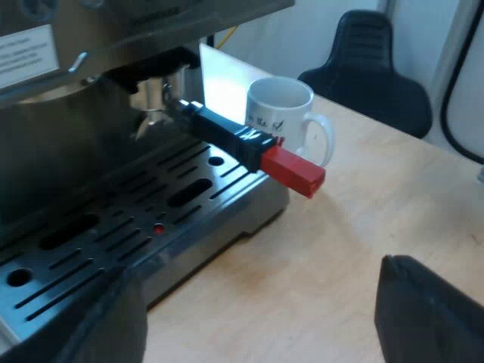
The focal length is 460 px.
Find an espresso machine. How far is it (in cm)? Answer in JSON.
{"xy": [253, 212], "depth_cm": 46.9}
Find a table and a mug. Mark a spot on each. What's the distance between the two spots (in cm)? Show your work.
Table: pixel (355, 242), depth ≈ 50.1 cm
Mug: pixel (283, 113), depth ≈ 52.8 cm
Gap across the image ≈ 16.4 cm
Depth gap = 52.8 − 50.1 = 2.7 cm
Total distance = √(gap across the image² + depth gap²) = √(16.4² + 2.7²) = 16.6 cm
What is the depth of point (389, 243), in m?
0.50
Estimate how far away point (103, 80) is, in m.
0.41
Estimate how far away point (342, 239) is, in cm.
50.3
